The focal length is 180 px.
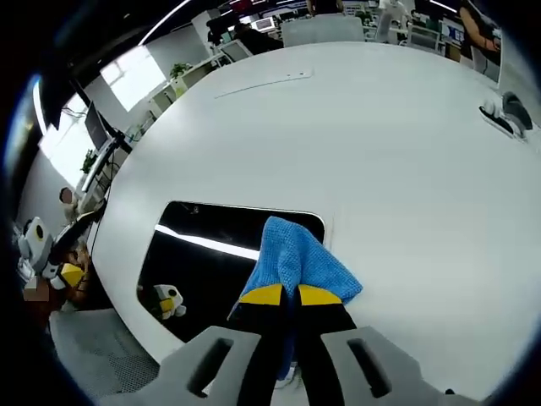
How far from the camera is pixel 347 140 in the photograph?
195 mm

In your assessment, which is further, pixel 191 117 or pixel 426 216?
pixel 191 117

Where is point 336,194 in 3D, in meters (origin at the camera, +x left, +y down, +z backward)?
(-0.055, -0.011, -0.164)

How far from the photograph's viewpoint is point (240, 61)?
2.376ft

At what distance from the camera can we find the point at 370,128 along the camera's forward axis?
19.6 centimetres

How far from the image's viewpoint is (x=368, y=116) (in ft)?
0.686

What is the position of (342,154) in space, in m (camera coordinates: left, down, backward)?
(-0.072, -0.058, -0.187)

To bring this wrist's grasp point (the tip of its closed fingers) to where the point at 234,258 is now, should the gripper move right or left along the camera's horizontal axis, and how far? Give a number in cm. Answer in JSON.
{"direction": "left", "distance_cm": 5.3}

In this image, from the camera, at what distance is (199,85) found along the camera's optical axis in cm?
66.2

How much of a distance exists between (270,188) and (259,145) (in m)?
0.081

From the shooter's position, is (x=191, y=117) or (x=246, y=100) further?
(x=191, y=117)

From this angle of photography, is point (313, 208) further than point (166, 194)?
No

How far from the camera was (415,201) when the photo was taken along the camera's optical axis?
13.4 centimetres

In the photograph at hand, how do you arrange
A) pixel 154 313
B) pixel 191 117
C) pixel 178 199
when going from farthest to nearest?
pixel 191 117, pixel 178 199, pixel 154 313

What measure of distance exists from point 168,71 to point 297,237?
18.340 ft

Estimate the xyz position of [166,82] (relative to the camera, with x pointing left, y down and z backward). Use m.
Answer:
(3.100, -3.394, -3.253)

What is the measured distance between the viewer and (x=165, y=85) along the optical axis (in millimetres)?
3240

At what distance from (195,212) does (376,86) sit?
38.1cm

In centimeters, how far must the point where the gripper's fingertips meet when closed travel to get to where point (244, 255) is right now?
5.2

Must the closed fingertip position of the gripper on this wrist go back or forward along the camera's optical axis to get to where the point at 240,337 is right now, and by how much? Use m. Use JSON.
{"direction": "back", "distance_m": 0.075}

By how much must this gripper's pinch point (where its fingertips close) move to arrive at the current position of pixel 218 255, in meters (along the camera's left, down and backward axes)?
(0.071, -0.006, -0.036)

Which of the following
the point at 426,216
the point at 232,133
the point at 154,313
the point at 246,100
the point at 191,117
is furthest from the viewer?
the point at 191,117

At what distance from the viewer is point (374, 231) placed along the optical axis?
13.6 cm

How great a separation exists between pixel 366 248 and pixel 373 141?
0.430 feet

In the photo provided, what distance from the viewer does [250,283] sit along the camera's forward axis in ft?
0.409

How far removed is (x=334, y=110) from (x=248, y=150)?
14.4 cm

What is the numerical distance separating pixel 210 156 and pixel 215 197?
0.094 meters
